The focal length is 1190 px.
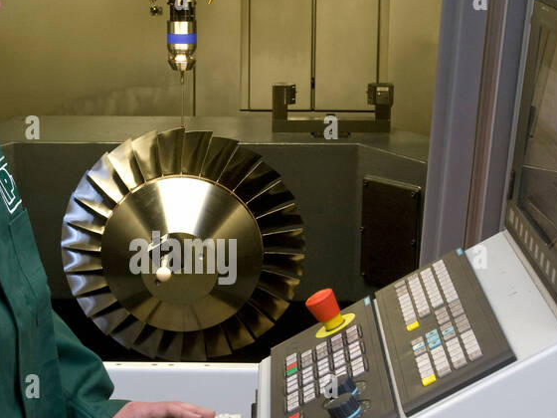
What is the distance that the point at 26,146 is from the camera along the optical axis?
8.23 feet

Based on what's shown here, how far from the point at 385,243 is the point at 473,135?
426 millimetres

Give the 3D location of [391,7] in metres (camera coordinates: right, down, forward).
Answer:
(0.24, -0.42, 2.59)

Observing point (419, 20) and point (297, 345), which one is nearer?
point (297, 345)

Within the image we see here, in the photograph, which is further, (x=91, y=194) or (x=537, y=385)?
(x=91, y=194)

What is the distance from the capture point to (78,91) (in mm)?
2705

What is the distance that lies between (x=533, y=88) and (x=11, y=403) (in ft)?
2.34

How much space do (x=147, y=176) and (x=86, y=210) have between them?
0.47 ft

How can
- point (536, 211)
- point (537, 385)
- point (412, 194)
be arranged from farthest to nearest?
1. point (412, 194)
2. point (536, 211)
3. point (537, 385)

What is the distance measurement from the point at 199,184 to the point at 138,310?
0.92ft

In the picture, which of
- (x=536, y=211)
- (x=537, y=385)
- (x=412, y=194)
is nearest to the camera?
(x=537, y=385)

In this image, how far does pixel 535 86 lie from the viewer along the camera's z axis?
1.42m

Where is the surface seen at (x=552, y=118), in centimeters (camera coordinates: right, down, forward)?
(29, -9, 130)

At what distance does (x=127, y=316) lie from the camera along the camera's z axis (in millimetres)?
2407

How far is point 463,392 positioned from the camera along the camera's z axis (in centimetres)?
114

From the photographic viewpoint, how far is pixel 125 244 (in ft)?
7.82

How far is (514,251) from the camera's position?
1.42m

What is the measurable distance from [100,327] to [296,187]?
0.50 metres

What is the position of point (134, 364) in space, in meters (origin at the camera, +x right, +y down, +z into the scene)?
(-0.26, 0.29, 2.17)

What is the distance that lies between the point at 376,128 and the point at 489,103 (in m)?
0.60

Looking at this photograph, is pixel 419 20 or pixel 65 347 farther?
pixel 419 20

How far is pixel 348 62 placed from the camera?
2626 millimetres

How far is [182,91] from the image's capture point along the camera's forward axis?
2588 millimetres
